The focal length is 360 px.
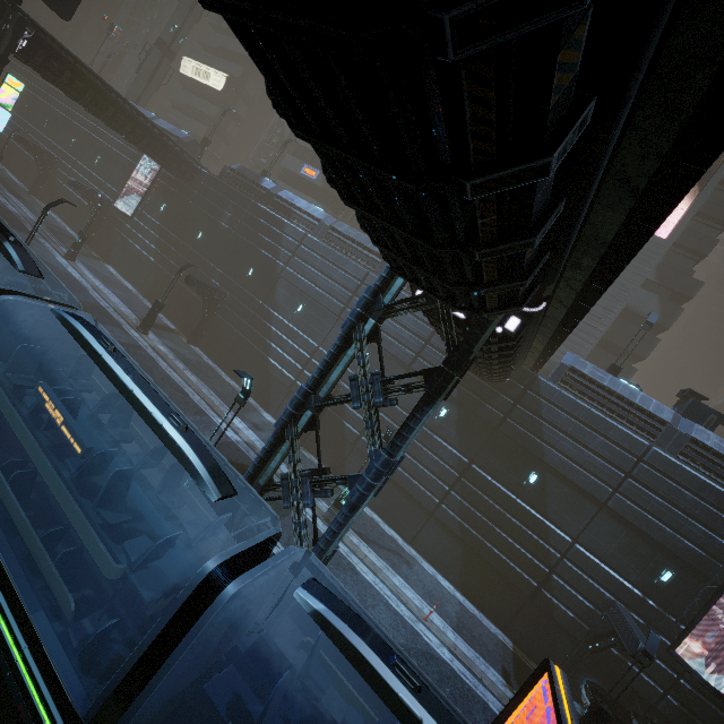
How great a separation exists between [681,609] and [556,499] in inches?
252

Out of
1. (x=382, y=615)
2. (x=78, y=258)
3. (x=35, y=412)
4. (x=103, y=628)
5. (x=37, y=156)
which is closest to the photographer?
(x=103, y=628)

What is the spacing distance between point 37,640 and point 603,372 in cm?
2282

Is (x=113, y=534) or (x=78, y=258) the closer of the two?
(x=113, y=534)

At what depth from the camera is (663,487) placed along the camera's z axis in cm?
1694

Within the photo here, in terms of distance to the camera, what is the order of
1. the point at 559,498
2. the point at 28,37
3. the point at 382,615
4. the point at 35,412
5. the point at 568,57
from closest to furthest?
the point at 568,57
the point at 35,412
the point at 382,615
the point at 559,498
the point at 28,37

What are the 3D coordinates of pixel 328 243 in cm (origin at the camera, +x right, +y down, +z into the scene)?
(-242, -856, 2622)

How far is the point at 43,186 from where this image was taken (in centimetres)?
3956

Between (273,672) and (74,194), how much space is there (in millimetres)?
47308

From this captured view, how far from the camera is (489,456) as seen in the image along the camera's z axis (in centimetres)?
1994

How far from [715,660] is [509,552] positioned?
8.65 m

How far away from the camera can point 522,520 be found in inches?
739

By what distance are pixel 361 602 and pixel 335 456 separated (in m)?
9.83

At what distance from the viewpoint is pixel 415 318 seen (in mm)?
22422

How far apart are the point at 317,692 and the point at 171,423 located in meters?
5.09

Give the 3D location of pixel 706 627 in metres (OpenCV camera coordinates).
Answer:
(15.11, 11.64, 15.88)

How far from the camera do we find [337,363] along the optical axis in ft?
30.4

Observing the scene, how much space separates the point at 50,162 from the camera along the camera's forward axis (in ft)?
126

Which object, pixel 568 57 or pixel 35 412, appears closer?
pixel 568 57

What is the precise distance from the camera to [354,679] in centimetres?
1041

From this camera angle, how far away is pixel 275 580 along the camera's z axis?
6602 millimetres

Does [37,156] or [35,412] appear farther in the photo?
[37,156]

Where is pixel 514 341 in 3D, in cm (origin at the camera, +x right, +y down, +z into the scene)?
(394, -54, 937)
